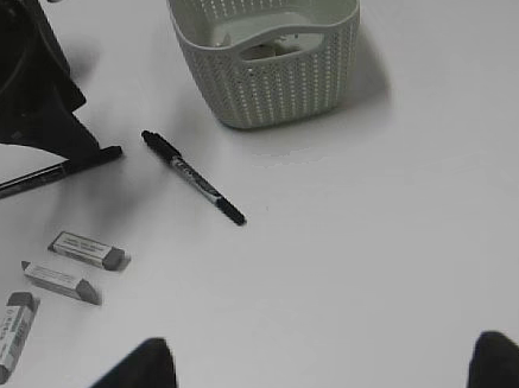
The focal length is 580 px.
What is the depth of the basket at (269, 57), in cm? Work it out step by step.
Real size: about 13.5 cm
Edges: (187, 61), (353, 61)
Size in the image = 353 - 187 = 166 px
Distance = focal length * real size / size in the image = 580 * 13.5 / 166 = 47.2 cm
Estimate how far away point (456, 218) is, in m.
0.443
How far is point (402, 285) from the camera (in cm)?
41.0
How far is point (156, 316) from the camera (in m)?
0.407
